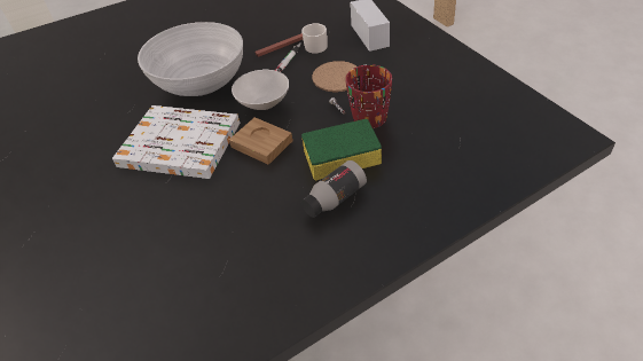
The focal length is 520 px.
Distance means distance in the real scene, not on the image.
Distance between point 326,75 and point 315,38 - 8.7 centimeters
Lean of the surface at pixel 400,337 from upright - 90 deg
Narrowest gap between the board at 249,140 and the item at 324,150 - 3.2 centimeters
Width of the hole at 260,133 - 3.2 centimeters
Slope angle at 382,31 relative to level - 90 deg
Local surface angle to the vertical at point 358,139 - 90 deg
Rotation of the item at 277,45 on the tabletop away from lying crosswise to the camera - 32 deg
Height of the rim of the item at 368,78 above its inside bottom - 7.7 centimeters
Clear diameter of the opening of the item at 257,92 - 9.5 centimeters
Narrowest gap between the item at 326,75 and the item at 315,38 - 4.5 centimeters
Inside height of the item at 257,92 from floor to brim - 3.7 centimeters
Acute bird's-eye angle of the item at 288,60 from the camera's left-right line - 66 deg
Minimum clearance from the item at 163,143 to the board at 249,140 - 0.7 centimeters
